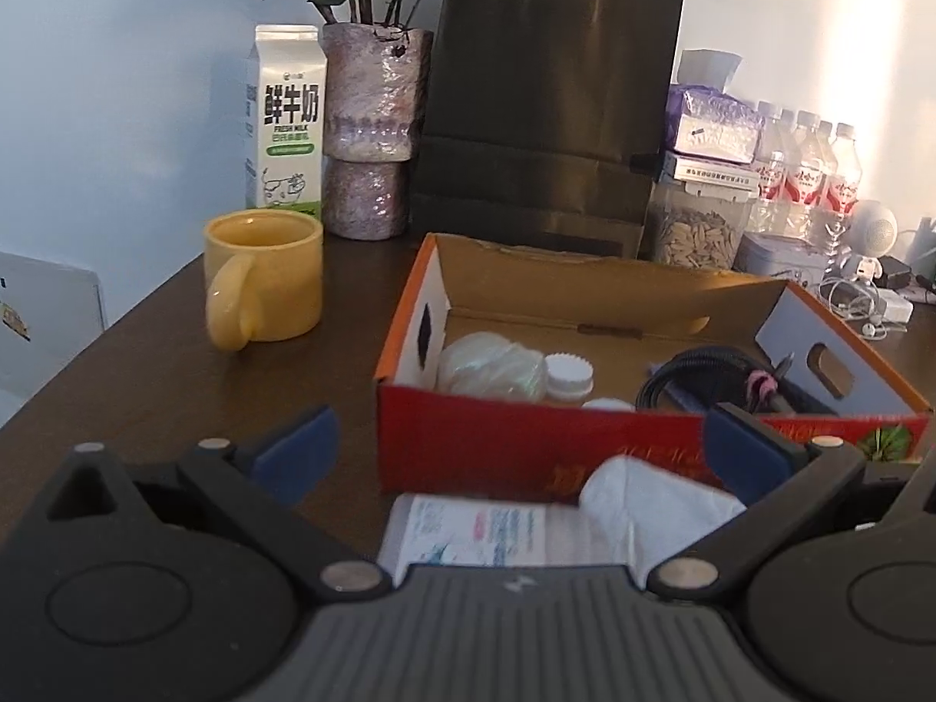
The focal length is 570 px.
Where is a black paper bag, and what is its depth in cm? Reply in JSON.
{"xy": [544, 124], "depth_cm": 59.6}
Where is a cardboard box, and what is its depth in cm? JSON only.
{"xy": [621, 314], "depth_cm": 49.2}
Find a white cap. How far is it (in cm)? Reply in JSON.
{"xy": [570, 377], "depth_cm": 38.8}
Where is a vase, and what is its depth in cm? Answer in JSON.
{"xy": [378, 68], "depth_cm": 55.9}
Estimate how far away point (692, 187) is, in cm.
59.5
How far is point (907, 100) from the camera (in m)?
0.686
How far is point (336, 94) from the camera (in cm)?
56.5
